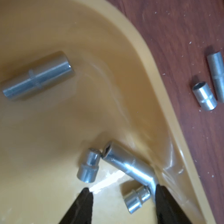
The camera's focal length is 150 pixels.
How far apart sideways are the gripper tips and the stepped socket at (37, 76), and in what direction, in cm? It's 6.5 centimetres to the left.
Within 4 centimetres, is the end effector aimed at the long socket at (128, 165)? Yes.
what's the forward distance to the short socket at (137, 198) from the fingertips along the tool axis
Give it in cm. I'd say 2.3 centimetres.
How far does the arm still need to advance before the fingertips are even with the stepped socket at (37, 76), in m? 0.043 metres.
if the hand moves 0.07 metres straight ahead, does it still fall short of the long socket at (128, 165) No.
